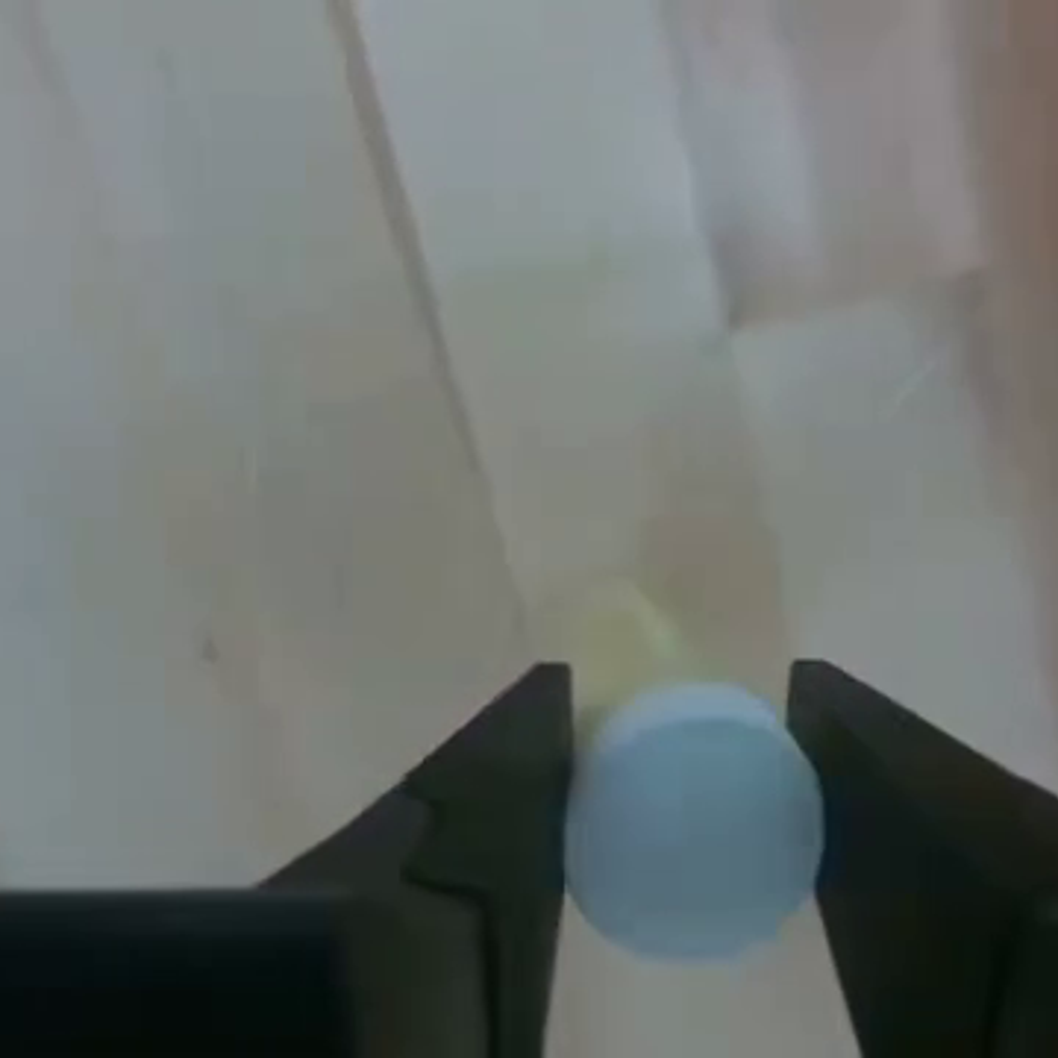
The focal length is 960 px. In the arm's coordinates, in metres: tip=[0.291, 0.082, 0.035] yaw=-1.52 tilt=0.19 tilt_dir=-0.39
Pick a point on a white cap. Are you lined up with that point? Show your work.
White cap: pixel (695, 818)
Where the gripper would land: (681, 695)
Error right in the picture ≈ -0.002 m
Error up in the picture ≈ -0.004 m
Picture right, in the arm's axes = (cos(yaw), sin(yaw)) = (cos(-1.52), sin(-1.52)) = (0.051, -0.999)
Picture up, in the arm's axes = (-sin(yaw), cos(yaw)) = (0.999, 0.051)
Move = error right × picture right + error up × picture up = -0.002 × (0.051, -0.999) + (-0.004) × (0.999, 0.051) = (-0.004, 0.002) m
Target = tip + move = (0.291, 0.082) + (-0.004, 0.002) = (0.287, 0.084) m
Length of the move = √((-0.004)² + 0.002²) = 0.004 m
Lined up (within 0.02 m)? 0.004 < 0.02, so yes
